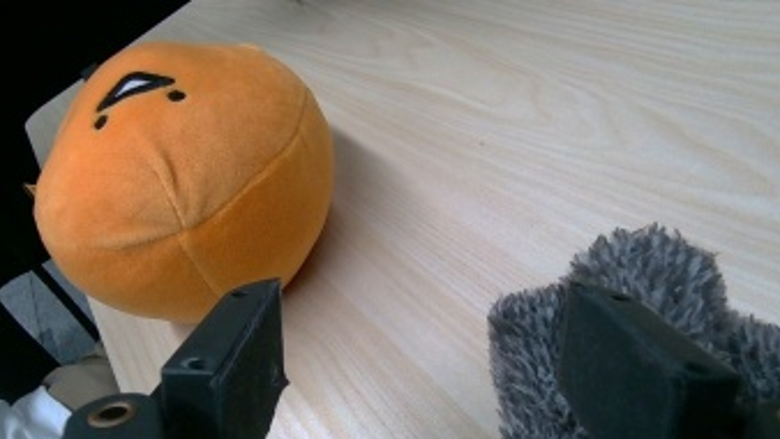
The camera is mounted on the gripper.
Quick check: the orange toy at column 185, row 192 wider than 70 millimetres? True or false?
true
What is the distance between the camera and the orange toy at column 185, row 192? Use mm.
around 168 millimetres
